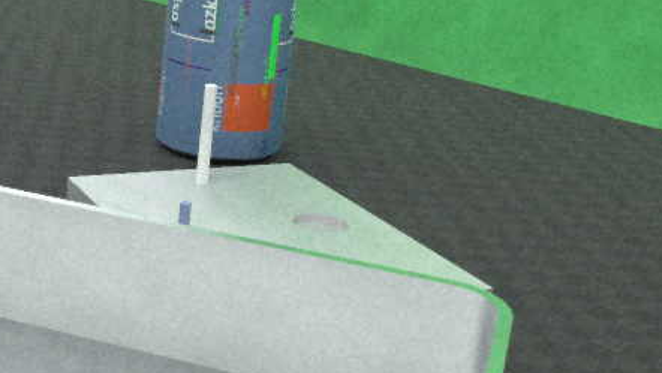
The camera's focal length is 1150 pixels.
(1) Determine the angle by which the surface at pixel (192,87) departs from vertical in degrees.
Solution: 0 deg
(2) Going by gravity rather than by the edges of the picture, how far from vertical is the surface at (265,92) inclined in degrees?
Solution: 0 deg
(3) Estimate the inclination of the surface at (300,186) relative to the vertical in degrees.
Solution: 90 deg
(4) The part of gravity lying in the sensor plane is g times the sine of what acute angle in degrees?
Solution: 72 deg
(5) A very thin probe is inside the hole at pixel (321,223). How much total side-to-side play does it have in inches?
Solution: 1 inch
